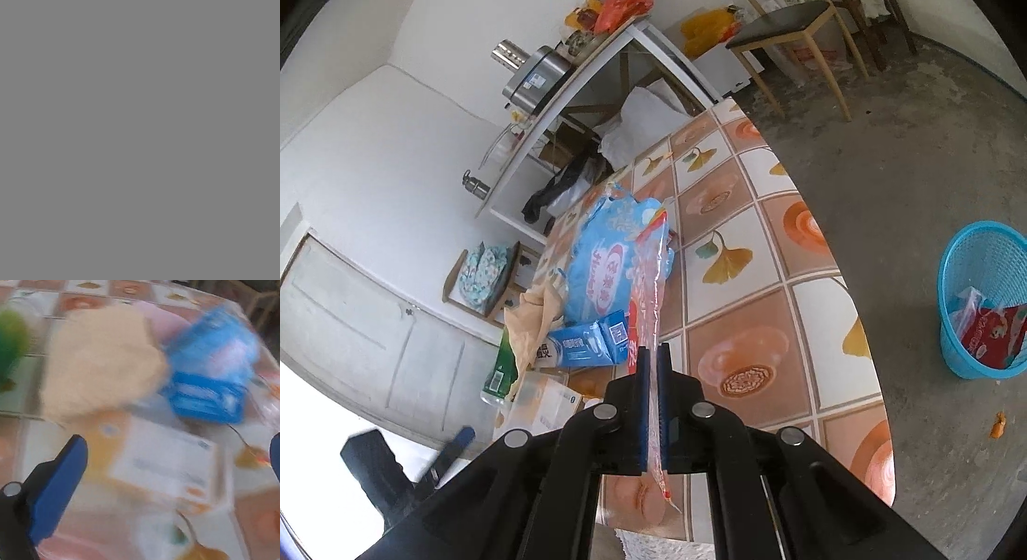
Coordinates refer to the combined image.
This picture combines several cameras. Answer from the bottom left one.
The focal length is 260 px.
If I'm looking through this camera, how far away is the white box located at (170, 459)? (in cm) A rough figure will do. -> 22
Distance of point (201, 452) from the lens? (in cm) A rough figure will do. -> 23
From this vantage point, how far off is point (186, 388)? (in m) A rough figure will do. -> 0.26
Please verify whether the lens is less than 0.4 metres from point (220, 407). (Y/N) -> Y
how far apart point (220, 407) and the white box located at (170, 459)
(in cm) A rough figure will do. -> 9
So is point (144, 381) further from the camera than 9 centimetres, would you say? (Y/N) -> Y
